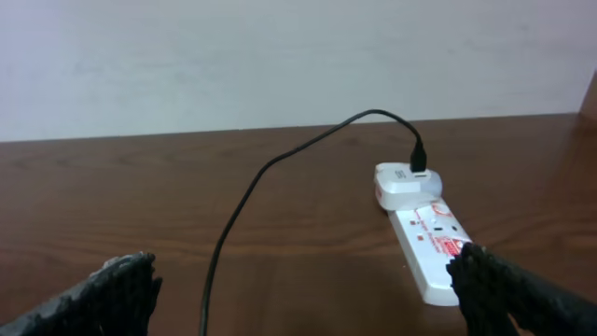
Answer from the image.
So how far away from us is the white adapter at pixel (x=430, y=231) in this picture, in inches?
Answer:
12.1 in
Does reaching the white adapter at pixel (x=430, y=231) mean moving the hand left or right?
Answer:
Right
